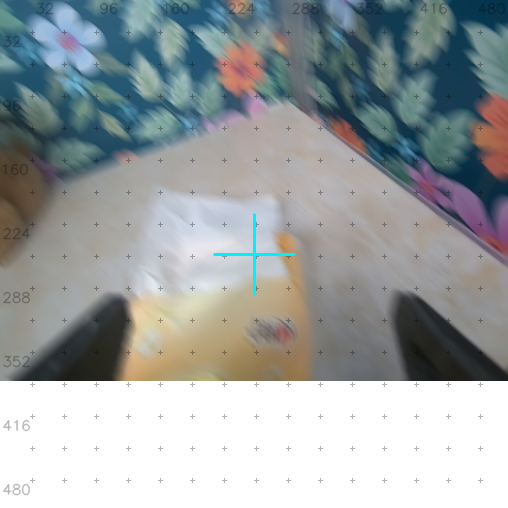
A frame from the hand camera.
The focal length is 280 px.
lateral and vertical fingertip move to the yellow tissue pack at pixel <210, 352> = left by 2.6 cm and down by 7.0 cm
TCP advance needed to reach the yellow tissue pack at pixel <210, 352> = 2.9 cm
